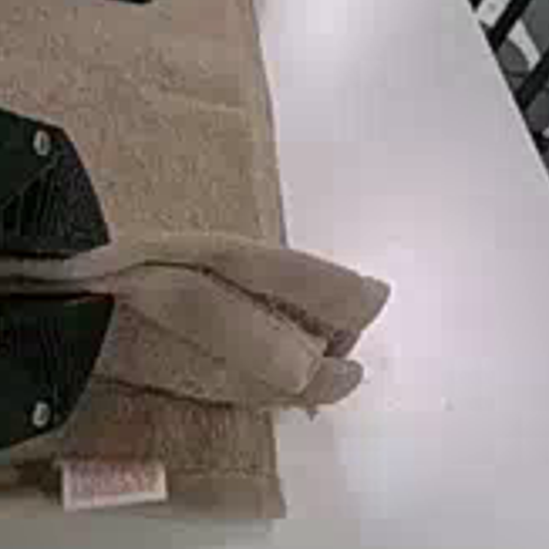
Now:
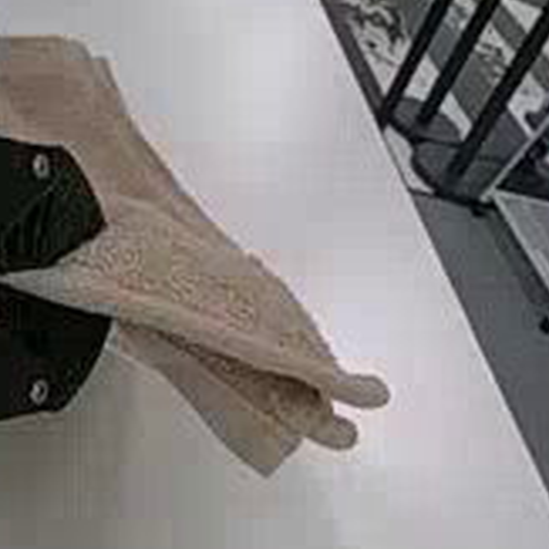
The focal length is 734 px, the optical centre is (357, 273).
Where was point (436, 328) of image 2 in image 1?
[542, 244]
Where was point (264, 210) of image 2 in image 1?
[351, 93]
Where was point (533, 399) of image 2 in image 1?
out of view
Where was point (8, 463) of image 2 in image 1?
hidden
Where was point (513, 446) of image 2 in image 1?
out of view
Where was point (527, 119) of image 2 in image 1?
out of view
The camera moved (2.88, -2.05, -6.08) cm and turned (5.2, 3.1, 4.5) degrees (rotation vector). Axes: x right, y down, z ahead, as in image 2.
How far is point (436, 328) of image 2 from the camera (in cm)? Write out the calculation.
Same point in image 1: (542, 244)
Lens distortion: small
Corrected for the turn = (542, 244) rotated by (-5.2, -3.1, -4.5) degrees = (500, 298)
Parallax in x = 500 - 436 = 64 px
Pixels from centre = 500 - 357 = 143 px
Depth = (focal length × move right - pixels from centre × move ahead) / parallax = (734 × 2.88 - 143 × (-6.08)) / 64 = (2113.92 - (-869.44)) / 64 = 2983.36 / 64 = 46.6 cm
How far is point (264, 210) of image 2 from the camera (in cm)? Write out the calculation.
Same point in image 1: (351, 93)
Lens distortion: small
Corrected for the turn = (351, 93) rotated by (-5.2, -3.1, -4.5) degrees = (300, 164)
Parallax in y = 164 - 210 = -46 px
Pixels from centre = 164 - 273 = -109 px
Depth = (focal length × move down - pixels from centre × move ahead) / parallax = (734 × (-2.05) - (-109) × (-6.08)) / (-46) = (-1504.7 - 662.72) / (-46) = -2167.42 / (-46) = 47.1 cm
